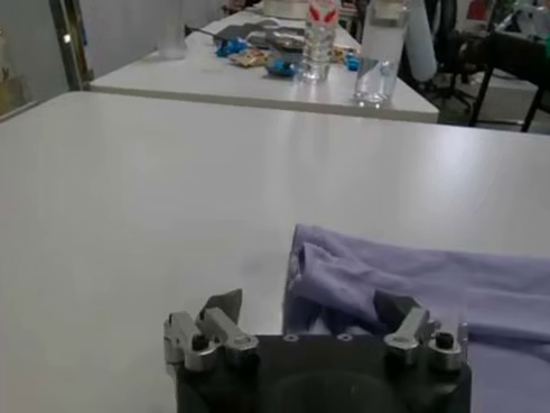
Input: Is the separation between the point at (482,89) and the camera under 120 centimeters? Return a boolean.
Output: false
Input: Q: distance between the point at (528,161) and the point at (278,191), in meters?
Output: 0.339 meters
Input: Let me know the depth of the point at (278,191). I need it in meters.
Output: 0.356 meters
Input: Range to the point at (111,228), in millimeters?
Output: 292 millimeters
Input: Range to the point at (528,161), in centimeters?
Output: 45.8 centimeters
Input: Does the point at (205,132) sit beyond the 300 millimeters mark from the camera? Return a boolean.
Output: true
